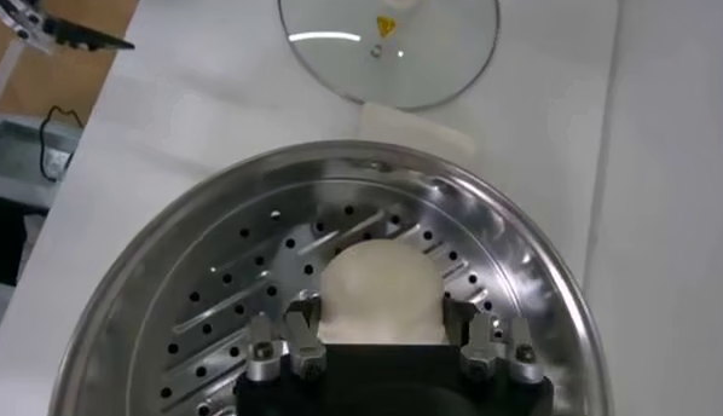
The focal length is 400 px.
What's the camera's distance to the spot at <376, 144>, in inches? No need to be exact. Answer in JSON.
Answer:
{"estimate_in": 9}
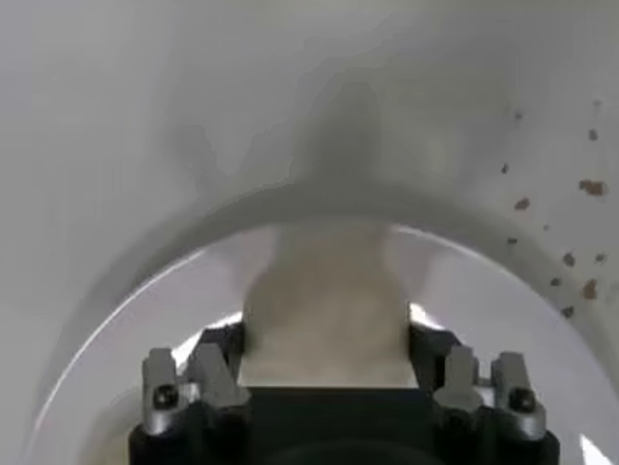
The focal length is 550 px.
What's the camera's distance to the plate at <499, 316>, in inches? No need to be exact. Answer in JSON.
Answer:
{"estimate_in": 11}
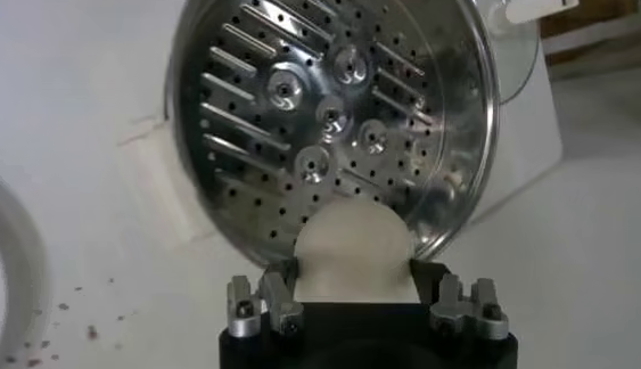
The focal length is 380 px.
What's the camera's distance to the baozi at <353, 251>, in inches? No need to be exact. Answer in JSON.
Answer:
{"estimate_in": 9}
